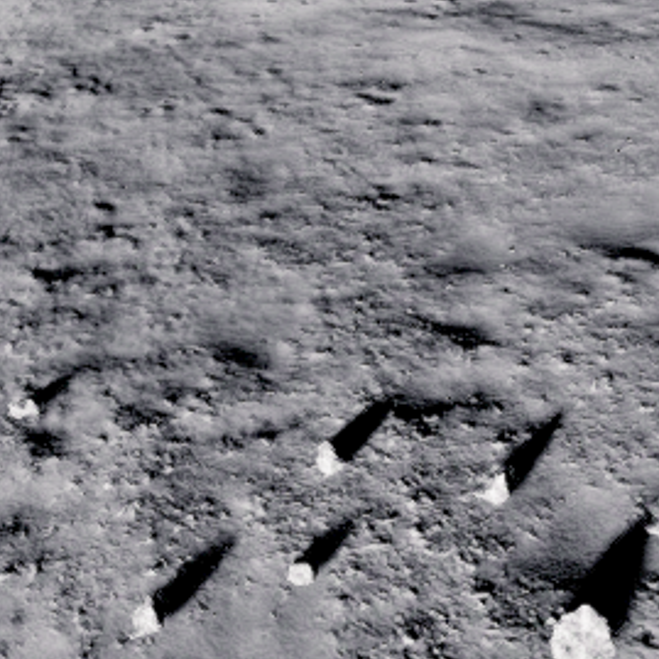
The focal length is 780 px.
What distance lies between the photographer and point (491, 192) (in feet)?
31.2

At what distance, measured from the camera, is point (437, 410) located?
6.74 metres

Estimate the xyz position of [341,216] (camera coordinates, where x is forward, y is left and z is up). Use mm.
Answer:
(10031, -227, 1348)

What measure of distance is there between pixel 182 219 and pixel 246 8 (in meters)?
9.43

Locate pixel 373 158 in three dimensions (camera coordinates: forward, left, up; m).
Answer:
(11.13, -0.69, 2.30)

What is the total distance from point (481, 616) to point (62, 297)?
277 inches

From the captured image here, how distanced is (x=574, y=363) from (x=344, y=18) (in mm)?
11890

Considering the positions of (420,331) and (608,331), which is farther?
(420,331)

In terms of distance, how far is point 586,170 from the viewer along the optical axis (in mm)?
9314

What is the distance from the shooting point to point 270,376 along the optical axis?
7823 millimetres

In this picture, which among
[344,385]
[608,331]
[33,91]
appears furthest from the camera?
[33,91]

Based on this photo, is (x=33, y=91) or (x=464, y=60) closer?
(x=464, y=60)

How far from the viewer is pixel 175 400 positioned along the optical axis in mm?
7959

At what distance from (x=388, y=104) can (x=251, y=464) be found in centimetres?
742

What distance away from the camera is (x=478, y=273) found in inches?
324

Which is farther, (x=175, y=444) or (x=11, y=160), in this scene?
(x=11, y=160)

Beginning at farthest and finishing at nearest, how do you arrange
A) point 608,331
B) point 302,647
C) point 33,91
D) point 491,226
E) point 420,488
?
point 33,91
point 491,226
point 608,331
point 420,488
point 302,647

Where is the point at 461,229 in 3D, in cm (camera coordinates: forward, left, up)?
(903, -156, 113)

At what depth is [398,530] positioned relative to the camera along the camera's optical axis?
580cm

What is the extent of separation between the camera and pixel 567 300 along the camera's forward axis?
24.4ft

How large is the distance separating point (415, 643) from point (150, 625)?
6.41ft

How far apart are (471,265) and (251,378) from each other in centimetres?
259

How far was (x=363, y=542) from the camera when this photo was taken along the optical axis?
582cm
